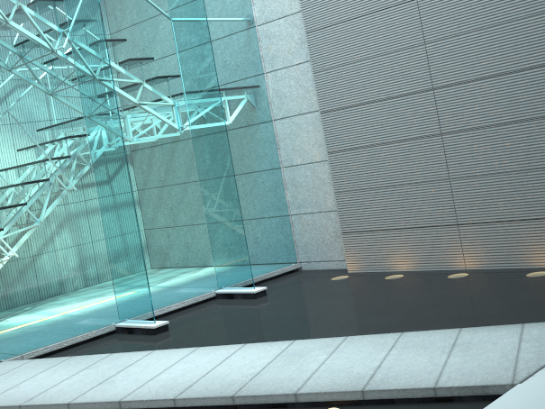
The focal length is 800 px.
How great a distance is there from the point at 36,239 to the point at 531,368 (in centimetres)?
311

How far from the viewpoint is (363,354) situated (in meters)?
3.61

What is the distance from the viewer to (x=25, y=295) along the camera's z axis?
4.88 metres

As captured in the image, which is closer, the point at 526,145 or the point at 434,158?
the point at 526,145

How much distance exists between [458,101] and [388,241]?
1173mm

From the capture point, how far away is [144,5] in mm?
5765

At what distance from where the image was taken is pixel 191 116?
597 cm

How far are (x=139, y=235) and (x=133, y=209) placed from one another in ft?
0.56

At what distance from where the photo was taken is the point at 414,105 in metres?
5.58

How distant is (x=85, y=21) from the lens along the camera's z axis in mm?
5123

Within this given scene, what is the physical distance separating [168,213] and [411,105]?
1.89 m

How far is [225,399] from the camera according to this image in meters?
3.31

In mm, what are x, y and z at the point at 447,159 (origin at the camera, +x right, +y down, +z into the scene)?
(1175, -306, 5501)

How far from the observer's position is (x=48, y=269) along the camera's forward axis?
5.01 meters

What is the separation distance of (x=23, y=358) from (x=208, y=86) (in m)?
2.29

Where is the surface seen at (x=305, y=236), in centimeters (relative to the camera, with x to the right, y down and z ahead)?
(27, 26, 667)

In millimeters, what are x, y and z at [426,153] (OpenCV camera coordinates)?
(1055, -354, 5585)

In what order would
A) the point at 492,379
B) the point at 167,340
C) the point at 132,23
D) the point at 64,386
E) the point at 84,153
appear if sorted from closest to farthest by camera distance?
the point at 492,379 < the point at 64,386 < the point at 167,340 < the point at 84,153 < the point at 132,23

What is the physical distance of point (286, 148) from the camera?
666 centimetres

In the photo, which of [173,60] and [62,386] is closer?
[62,386]

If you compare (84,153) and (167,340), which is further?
(84,153)

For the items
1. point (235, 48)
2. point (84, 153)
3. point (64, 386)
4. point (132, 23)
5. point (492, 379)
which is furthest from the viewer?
point (235, 48)

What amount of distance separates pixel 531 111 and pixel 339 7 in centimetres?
162
